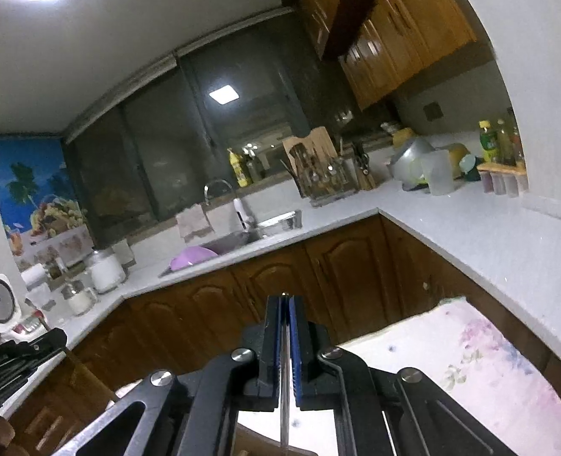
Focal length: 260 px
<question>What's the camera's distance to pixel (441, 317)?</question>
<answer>0.38 m.</answer>
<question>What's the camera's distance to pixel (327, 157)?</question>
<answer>1.41 m.</answer>
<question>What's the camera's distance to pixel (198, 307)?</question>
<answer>1.24 m.</answer>
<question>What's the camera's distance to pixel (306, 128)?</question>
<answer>1.68 m.</answer>
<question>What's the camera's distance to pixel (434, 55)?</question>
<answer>0.57 m.</answer>
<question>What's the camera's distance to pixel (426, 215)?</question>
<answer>0.75 m.</answer>
